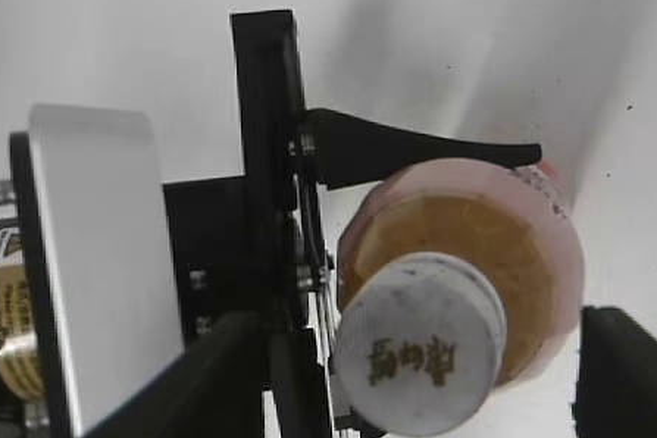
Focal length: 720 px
[request] Should the gripper translate right or left in the image frame to decrease separation from the bottle at 521,249?
[reply] Right
[request] The cap at 418,341 is where the bottle at 521,249 has to end up. Which way does it move, left or right?
[reply] Left
[request] can you tell me if the bottle at 521,249 is down or up from the cap at 418,341 in the picture?
[reply] Up
[request] Is advancing the gripper 0.05 metres too little to take its fingertips up to the bottle at 521,249? Answer yes or no.
[reply] No
